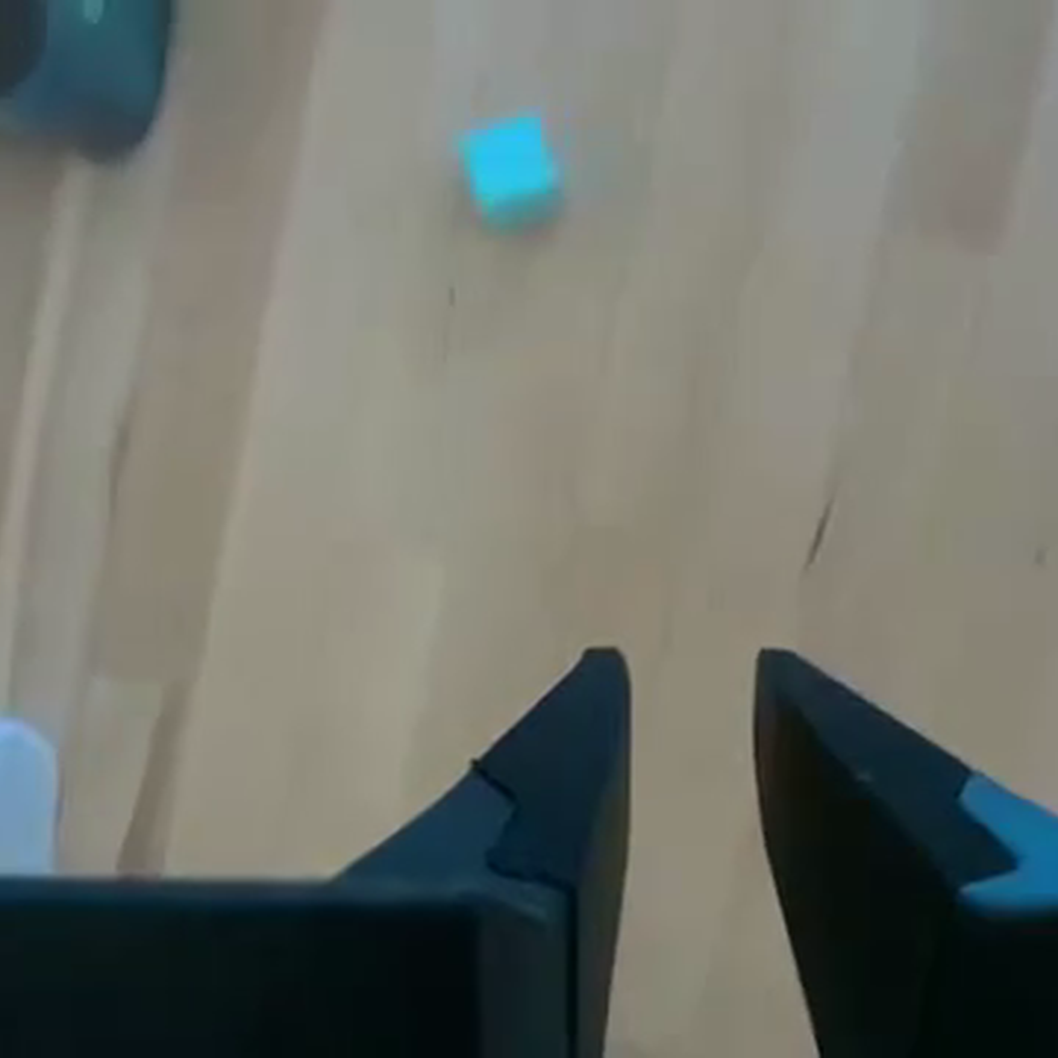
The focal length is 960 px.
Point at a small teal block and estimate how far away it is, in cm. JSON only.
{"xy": [512, 171], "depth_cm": 35.4}
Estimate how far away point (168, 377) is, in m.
0.391
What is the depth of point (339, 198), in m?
0.384
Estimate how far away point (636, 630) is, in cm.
39.3
